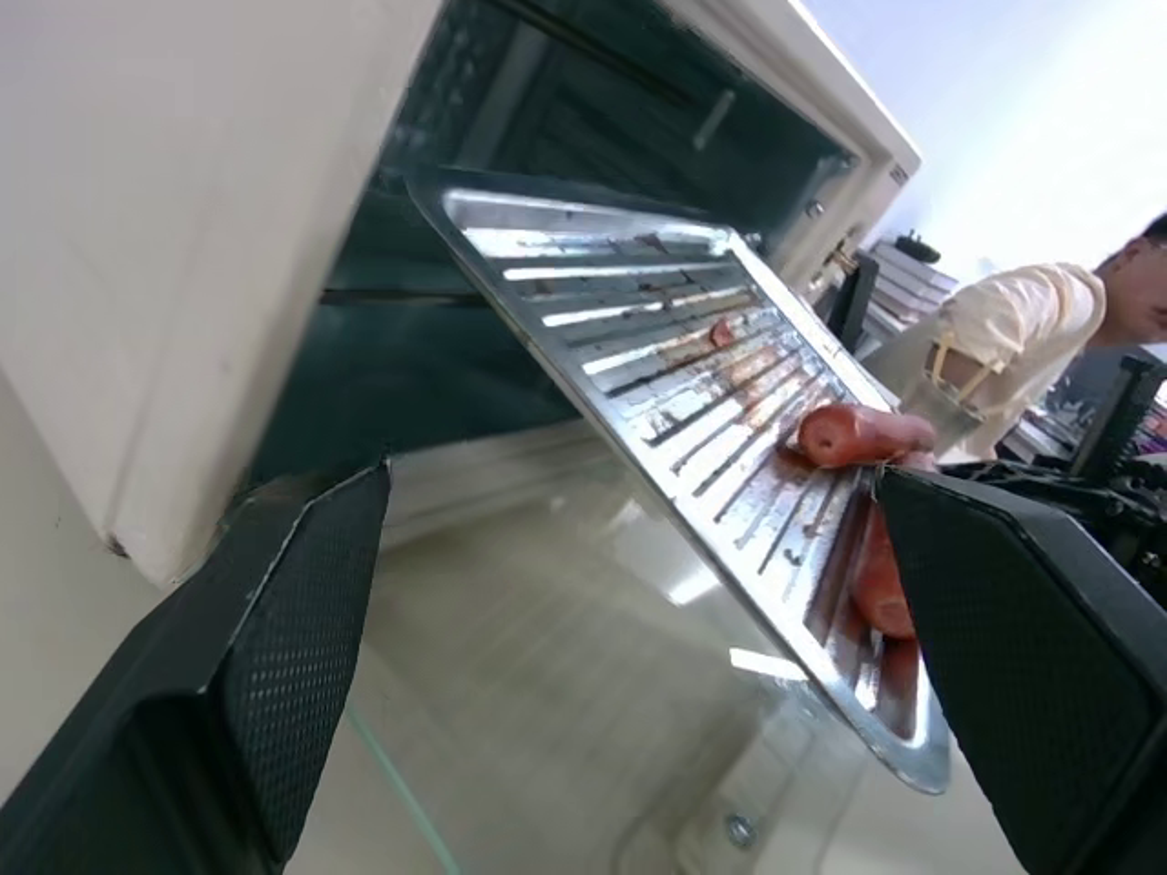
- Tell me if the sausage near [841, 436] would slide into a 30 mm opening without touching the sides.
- Yes.
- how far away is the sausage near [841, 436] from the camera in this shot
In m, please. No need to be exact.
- Roughly 0.23 m from the viewpoint.
